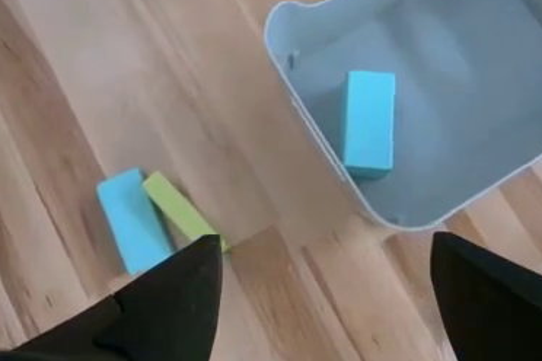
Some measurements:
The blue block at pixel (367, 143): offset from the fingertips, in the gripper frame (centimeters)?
Right: 3.7 centimeters; down: 2.8 centimeters; forward: 17.6 centimeters.
